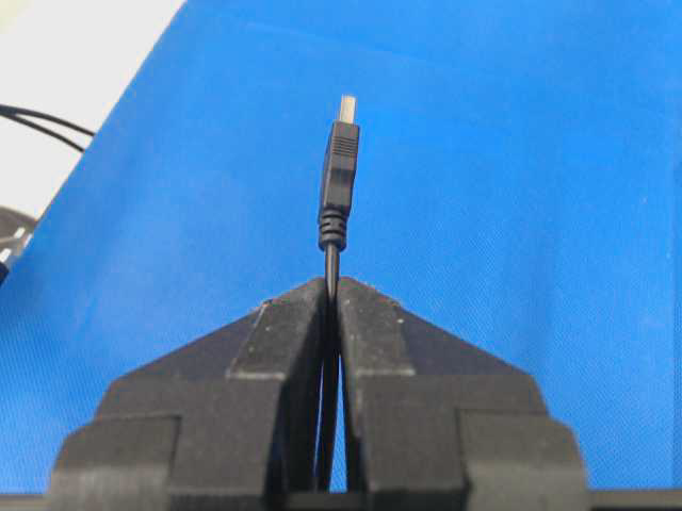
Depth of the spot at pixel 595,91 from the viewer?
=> approximately 12.7 in
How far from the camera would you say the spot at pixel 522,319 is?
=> approximately 10.1 in
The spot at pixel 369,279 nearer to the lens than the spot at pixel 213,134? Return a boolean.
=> true
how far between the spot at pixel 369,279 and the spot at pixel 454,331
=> approximately 1.5 in
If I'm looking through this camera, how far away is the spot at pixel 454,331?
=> approximately 10.1 in
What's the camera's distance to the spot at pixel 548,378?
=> approximately 9.6 in
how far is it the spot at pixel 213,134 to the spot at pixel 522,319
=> approximately 6.2 in
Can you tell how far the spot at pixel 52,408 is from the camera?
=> approximately 9.5 in
